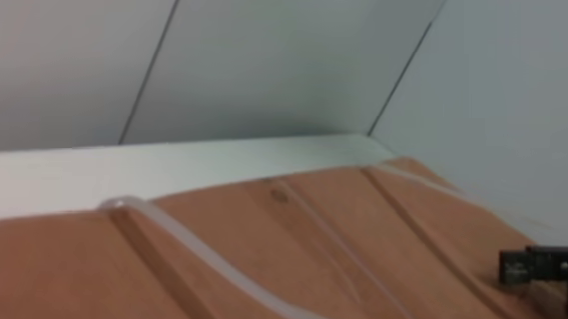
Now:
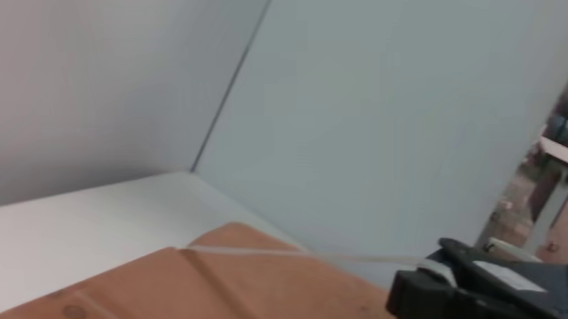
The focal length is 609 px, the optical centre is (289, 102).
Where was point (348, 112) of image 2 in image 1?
[540, 87]
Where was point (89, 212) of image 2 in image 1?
[284, 156]
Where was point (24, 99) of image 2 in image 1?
[239, 49]
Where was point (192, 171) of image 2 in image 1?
[369, 135]
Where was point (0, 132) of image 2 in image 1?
[218, 76]
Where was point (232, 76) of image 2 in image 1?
[419, 45]
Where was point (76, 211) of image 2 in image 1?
[273, 154]
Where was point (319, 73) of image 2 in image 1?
[511, 45]
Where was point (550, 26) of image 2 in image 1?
out of view
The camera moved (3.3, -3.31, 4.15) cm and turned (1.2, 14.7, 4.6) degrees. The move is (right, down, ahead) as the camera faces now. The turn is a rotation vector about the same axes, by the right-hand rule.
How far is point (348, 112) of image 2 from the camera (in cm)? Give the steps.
In image 1: (540, 87)
Lens distortion: small
Without the rotation = (540, 87) rotated by (-1.2, -14.7, -4.6) degrees = (370, 88)
Shift in y = 88 - 112 = -24 px
Pixels from centre = 88 - 102 = -14 px
Depth = (focal length * move down - pixels from centre * move ahead) / shift = (609 * (-3.31) - (-14) * 4.15) / (-24) = (-2015.79 - (-58.1)) / (-24) = -1957.69 / (-24) = 81.6 cm
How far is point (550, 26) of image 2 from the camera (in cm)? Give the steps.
In image 1: out of view, so can't triangulate
Estimated depth ~ 70.0 cm
